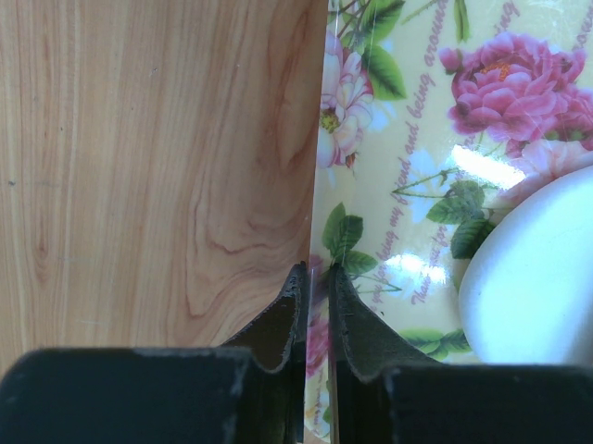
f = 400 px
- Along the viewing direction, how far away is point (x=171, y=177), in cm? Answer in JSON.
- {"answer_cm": 14.6}
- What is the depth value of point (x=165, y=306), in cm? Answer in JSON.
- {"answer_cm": 17.8}
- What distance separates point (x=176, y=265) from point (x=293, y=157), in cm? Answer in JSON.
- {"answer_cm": 6.9}
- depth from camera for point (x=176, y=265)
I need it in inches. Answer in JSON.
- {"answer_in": 6.5}
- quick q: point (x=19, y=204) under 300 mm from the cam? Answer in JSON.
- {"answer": true}
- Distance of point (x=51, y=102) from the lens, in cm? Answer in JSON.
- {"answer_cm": 13.9}
